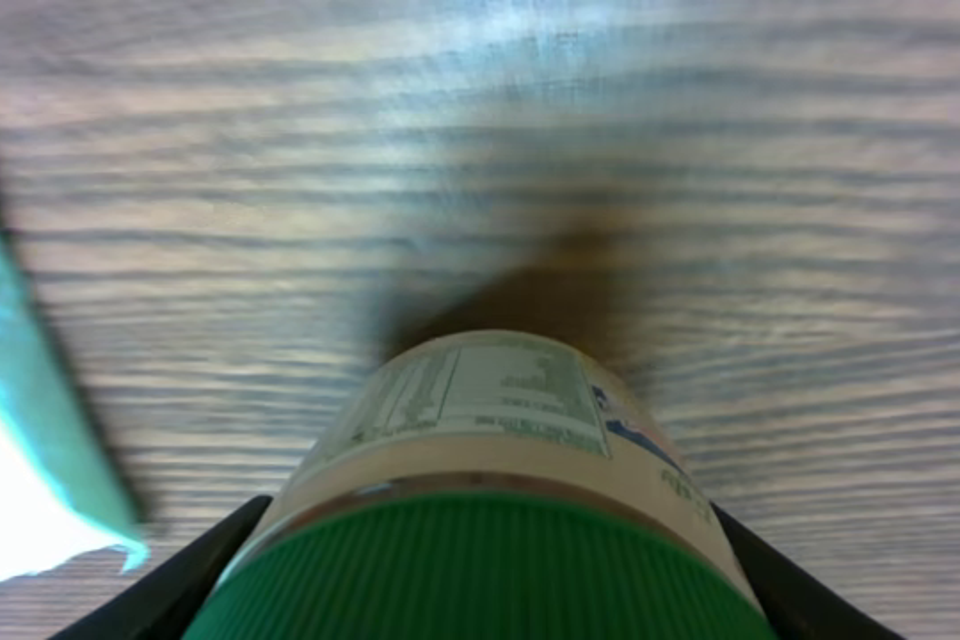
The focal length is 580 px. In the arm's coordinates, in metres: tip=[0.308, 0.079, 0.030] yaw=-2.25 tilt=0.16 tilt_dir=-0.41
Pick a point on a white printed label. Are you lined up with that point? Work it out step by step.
White printed label: pixel (489, 424)
Going straight down, the gripper lands at: (495, 419)
Error right in the image ≈ 0.002 m
Error up in the image ≈ 0.026 m
Image right, in the arm's axes = (cos(yaw), sin(yaw)) = (cos(-2.25), sin(-2.25)) = (-0.628, -0.778)
Image up, in the arm's axes = (-sin(yaw), cos(yaw)) = (0.778, -0.628)
Move = error right * image right + error up * image up = 0.002 * (-0.628, -0.778) + 0.026 * (0.778, -0.628) = (0.019, -0.018) m
New position = tip + move = (0.308, 0.079) + (0.019, -0.018) = (0.327, 0.061) m
Distance to move = sqrt(0.019^2 + (-0.018)^2) = 0.026 m
Lined up (within 0.02 m)? 0.026 >= 0.02, so no
